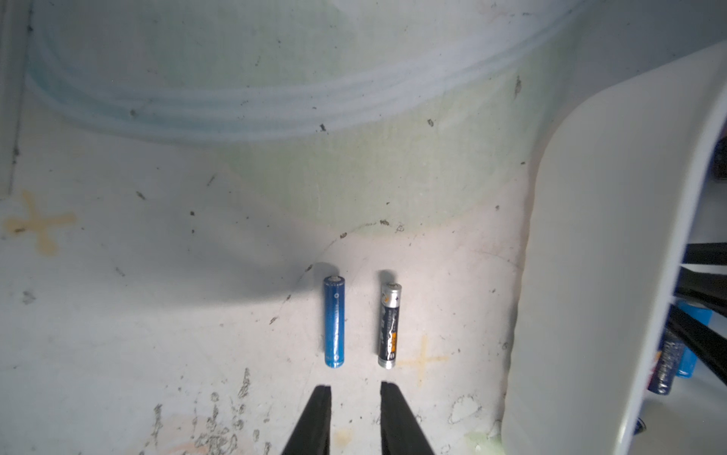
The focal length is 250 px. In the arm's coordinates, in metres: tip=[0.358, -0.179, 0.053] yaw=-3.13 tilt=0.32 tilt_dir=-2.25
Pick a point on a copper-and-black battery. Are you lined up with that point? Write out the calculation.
Copper-and-black battery: at (392, 288)
Going straight down, the gripper lands at: (343, 333)
Offset right in the image ~ 0.024 m
Offset up in the image ~ 0.021 m
Image right, in the arm's axes = (cos(yaw), sin(yaw)) = (cos(-3.13), sin(-3.13)) = (-1.000, -0.012)
Image up, in the arm's axes = (-sin(yaw), cos(yaw)) = (0.012, -1.000)
Move = offset right * image right + offset up * image up = 0.024 * (-1.000, -0.012) + 0.021 * (0.012, -1.000) = (-0.024, -0.021) m
Target = tip + move = (0.358, -0.179) + (-0.024, -0.021) = (0.334, -0.200) m
Length of the move = sqrt((-0.024)**2 + (-0.021)**2) = 0.032 m
Lined up (within 0.02 m)? 0.032 >= 0.02, so no
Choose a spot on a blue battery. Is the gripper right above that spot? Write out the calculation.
Blue battery: at (334, 283)
Going straight down, the gripper lands at: (343, 333)
Offset right in the image ~ -0.005 m
Offset up in the image ~ 0.025 m
Image right, in the arm's axes = (cos(yaw), sin(yaw)) = (cos(-3.13), sin(-3.13)) = (-1.000, -0.012)
Image up, in the arm's axes = (-sin(yaw), cos(yaw)) = (0.012, -1.000)
Move = offset right * image right + offset up * image up = -0.005 * (-1.000, -0.012) + 0.025 * (0.012, -1.000) = (0.005, -0.025) m
Target = tip + move = (0.358, -0.179) + (0.005, -0.025) = (0.363, -0.204) m
Length of the move = sqrt(0.005**2 + (-0.025)**2) = 0.025 m
Lined up (within 0.02 m)? 0.025 >= 0.02, so no
